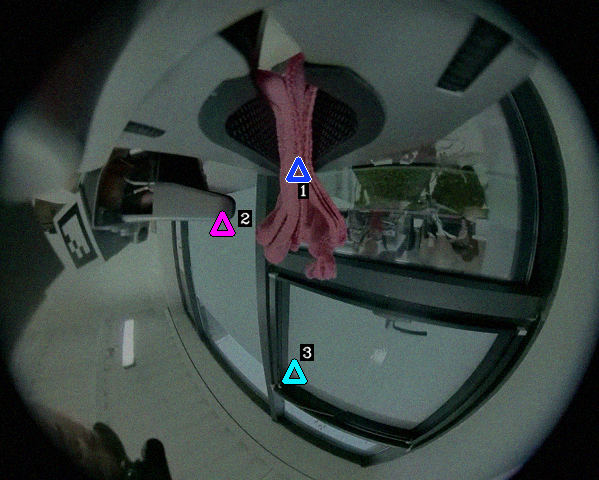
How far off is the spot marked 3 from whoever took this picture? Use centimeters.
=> 61.5
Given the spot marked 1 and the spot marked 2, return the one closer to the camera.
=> spot marked 1
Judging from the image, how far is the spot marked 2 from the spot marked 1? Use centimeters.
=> 95.3
